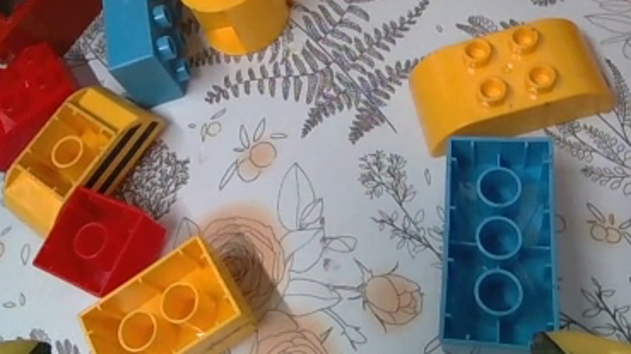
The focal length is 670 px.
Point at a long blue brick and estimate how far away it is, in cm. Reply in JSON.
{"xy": [498, 243], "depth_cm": 19.9}
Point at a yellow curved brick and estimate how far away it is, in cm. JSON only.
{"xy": [510, 81], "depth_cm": 22.0}
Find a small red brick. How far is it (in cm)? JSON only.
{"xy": [26, 94], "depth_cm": 27.6}
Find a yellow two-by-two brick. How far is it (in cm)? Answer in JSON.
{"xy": [163, 322], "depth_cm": 21.2}
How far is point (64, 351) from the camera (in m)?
0.237
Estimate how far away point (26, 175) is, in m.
0.250
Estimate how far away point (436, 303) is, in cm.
21.1
